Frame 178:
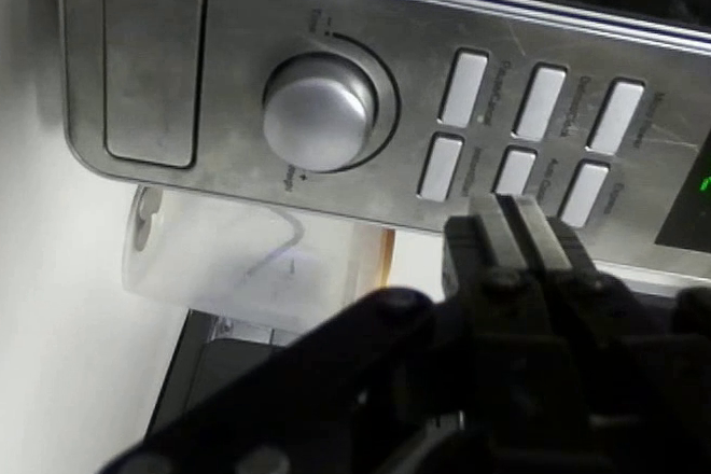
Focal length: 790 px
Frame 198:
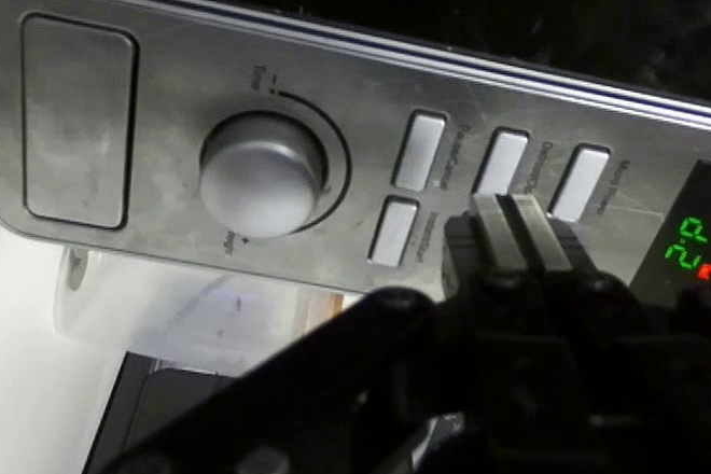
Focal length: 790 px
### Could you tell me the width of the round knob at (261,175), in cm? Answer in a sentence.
The round knob at (261,175) is approximately 3.1 centimetres in width.

